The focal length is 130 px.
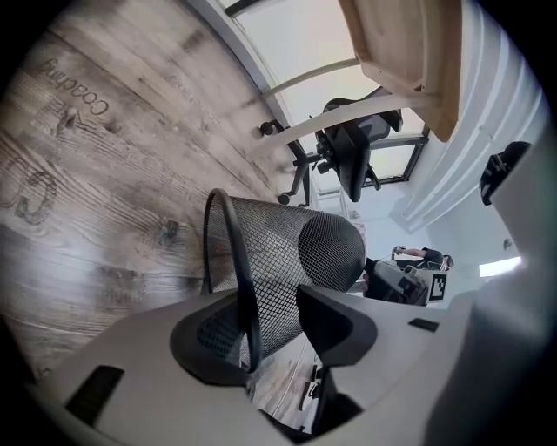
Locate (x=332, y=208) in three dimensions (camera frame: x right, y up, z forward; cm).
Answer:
(104.7, 28.0, 230.3)

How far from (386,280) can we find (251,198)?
434mm

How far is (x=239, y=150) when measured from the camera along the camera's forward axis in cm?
41.7

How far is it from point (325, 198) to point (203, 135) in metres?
2.073

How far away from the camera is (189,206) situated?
0.237m

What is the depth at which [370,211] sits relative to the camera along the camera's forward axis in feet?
7.548

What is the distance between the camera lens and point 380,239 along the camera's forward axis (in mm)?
2348

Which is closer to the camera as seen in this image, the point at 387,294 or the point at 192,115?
the point at 387,294

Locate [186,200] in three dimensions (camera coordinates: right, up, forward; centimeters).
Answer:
(-17.6, 4.6, 23.3)

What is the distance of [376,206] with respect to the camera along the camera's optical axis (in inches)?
84.44

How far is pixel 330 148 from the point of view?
0.679m

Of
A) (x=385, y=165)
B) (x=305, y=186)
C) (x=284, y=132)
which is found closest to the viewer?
(x=284, y=132)

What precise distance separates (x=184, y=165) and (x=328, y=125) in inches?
16.02

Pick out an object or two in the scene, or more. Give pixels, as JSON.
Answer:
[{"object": "wastebasket", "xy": [287, 253]}]

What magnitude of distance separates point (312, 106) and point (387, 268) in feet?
4.806

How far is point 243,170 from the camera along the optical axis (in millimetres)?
424

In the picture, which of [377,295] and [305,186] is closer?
[377,295]

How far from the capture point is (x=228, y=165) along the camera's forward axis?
0.358 metres
